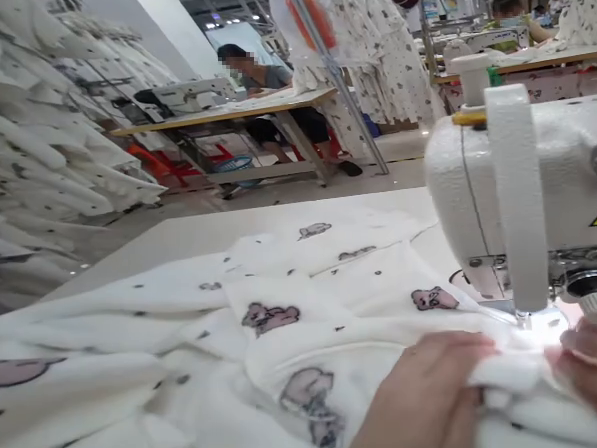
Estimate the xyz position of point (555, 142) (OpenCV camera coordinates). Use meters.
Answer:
(0.081, -0.037, 0.084)

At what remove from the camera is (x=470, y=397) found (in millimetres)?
169

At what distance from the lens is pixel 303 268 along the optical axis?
0.404 metres

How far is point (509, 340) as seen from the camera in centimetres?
20.2

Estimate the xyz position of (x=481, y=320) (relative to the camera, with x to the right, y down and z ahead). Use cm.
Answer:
(13.2, 10.5, 22.9)

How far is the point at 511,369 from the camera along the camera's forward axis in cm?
15.8

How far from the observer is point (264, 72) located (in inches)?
91.82

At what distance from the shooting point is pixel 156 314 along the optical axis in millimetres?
411

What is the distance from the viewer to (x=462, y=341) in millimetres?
192

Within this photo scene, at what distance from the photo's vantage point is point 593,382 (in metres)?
0.128

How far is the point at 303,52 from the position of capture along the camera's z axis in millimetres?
1859
